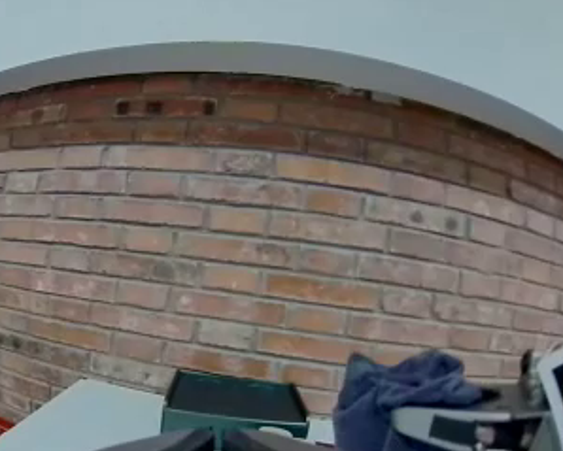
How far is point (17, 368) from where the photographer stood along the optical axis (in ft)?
1.54

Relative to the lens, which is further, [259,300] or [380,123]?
[380,123]

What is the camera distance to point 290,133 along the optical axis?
59.5cm

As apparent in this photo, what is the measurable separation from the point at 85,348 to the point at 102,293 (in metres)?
0.14

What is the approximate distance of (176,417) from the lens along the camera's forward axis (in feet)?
1.17

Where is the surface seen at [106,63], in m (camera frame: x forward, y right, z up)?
(0.487, -0.327, 0.346)

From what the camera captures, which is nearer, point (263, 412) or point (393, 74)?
point (263, 412)

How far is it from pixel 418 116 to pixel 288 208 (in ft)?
1.19

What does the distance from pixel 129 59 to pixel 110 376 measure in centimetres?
67.9

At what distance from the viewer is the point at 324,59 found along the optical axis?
0.50 m

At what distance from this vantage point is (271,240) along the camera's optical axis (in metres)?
0.57

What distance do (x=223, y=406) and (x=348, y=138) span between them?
568mm

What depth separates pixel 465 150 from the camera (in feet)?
2.07

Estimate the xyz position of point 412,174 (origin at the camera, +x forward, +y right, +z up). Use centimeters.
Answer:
(60.9, 27.6, 11.2)

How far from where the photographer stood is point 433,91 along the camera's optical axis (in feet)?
1.76

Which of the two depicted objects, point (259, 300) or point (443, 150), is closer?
point (259, 300)

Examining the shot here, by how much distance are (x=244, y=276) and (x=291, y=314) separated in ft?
0.40

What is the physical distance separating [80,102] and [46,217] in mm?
290

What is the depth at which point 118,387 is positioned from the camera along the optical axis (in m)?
0.49

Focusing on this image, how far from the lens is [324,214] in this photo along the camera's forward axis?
0.58 metres

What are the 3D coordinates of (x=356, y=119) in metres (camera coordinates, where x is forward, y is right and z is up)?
(0.611, 0.158, 0.222)
